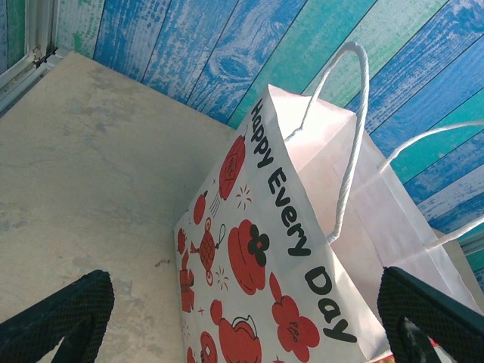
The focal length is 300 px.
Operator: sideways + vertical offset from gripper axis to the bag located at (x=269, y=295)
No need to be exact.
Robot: 2 cm right, 9 cm down.
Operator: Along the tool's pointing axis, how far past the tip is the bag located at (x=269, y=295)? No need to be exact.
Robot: 8 cm.
